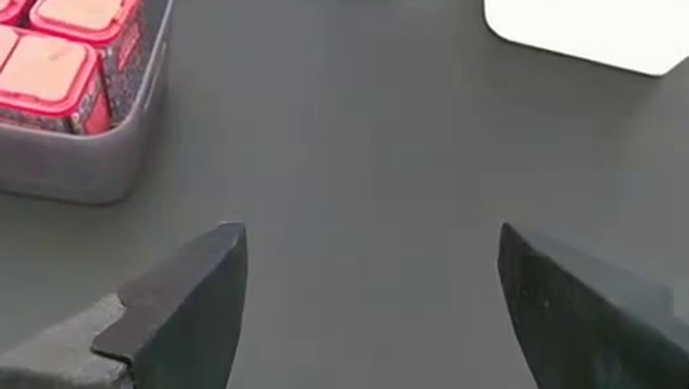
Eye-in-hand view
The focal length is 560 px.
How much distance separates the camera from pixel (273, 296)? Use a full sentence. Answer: Seen from the camera, pixel (273, 296) lies at a depth of 331 mm.
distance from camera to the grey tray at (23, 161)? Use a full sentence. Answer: In this image, the depth of the grey tray at (23, 161) is roughly 286 mm.
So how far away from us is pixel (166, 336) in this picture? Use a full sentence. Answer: From where the picture was taken, pixel (166, 336) is about 69 mm away.
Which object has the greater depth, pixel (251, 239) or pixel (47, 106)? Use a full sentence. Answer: Between pixel (251, 239) and pixel (47, 106), the one lying at greater depth is pixel (251, 239).
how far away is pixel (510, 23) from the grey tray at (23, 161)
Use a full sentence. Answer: The distance of the grey tray at (23, 161) from pixel (510, 23) is about 394 mm.
